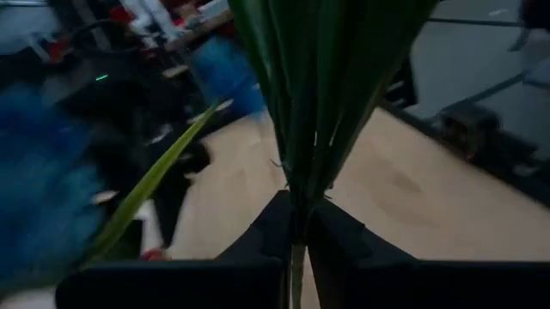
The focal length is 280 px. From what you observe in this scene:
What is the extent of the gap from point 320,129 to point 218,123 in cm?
62.0

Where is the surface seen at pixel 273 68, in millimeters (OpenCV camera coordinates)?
(-1, -22, 69)

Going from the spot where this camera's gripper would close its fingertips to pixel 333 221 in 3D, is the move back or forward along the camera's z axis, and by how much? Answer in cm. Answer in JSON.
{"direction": "back", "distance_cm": 3.1}

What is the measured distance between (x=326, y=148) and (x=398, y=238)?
22.6cm

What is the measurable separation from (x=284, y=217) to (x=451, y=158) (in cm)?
29.8

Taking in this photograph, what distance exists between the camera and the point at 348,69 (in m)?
0.062

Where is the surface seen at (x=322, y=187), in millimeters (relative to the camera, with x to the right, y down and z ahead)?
(13, 9, 78)

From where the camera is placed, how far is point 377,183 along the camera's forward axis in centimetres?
32.5

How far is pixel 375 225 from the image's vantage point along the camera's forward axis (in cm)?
28.2

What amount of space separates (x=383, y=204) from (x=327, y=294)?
241 millimetres

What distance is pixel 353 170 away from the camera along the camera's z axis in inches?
14.18

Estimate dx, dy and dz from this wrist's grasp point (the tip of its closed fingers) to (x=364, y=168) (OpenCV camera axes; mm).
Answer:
(102, -4, 245)

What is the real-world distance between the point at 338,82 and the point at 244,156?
0.456m

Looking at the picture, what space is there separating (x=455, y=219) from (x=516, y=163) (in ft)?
0.248

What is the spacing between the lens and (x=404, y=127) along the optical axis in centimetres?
38.5

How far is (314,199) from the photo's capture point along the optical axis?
0.262ft

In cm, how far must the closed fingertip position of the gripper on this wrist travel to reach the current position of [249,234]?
4.4

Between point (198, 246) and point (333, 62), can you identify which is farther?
point (198, 246)

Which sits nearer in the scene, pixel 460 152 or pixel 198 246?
pixel 460 152

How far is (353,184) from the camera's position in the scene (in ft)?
1.112

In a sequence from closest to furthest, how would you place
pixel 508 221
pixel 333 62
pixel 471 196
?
pixel 333 62 → pixel 508 221 → pixel 471 196

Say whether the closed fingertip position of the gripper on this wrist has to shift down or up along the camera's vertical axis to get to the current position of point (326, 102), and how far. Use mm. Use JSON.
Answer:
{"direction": "up", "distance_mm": 32}

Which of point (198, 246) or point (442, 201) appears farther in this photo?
point (198, 246)

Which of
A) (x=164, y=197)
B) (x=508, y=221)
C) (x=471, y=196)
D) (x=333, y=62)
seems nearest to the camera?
(x=333, y=62)

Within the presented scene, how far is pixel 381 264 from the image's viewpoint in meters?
0.054

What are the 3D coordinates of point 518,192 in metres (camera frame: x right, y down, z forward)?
(0.216, 0.032, 0.246)

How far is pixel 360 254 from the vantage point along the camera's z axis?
0.198 feet
